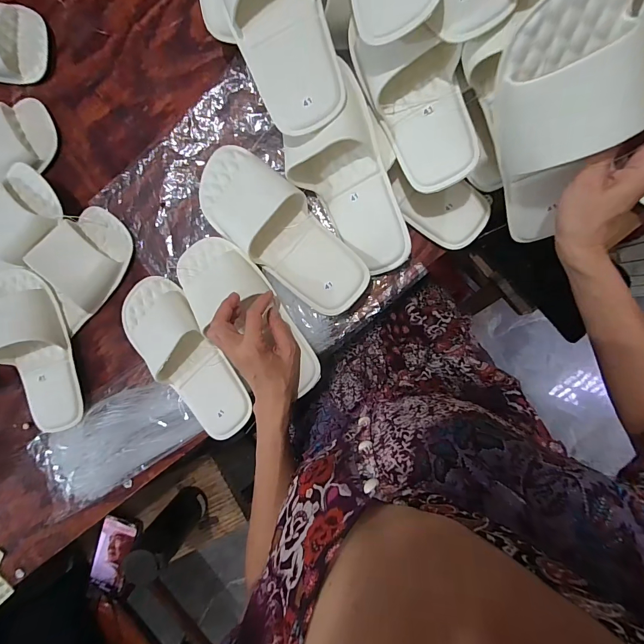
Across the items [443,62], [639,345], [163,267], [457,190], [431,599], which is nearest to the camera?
[431,599]

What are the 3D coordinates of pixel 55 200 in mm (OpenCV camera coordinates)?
(-359, -164, 473)

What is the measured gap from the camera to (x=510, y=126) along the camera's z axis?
0.306 m

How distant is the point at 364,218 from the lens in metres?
0.442

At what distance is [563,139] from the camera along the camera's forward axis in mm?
306

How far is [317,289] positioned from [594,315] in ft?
0.986

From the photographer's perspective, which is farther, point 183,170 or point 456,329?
point 456,329

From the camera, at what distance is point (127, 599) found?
2.869ft

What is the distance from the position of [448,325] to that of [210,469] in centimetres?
53.5

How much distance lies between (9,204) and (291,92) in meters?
0.406

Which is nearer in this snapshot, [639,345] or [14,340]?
[639,345]

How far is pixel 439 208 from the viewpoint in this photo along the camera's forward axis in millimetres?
453

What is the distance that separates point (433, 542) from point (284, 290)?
344 mm

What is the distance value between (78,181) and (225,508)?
63.2cm

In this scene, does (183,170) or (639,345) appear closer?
(639,345)

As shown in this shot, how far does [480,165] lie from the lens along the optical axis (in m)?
0.444

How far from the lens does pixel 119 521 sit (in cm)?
72.2

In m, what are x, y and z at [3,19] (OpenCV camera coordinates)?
(-0.442, -0.419, 0.487)

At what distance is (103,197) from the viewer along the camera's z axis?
0.501 metres

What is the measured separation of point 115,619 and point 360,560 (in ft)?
3.291

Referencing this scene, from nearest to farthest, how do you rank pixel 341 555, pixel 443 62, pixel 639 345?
1. pixel 341 555
2. pixel 639 345
3. pixel 443 62

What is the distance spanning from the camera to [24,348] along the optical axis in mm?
508

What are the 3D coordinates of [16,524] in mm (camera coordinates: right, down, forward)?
(-481, 319, 552)
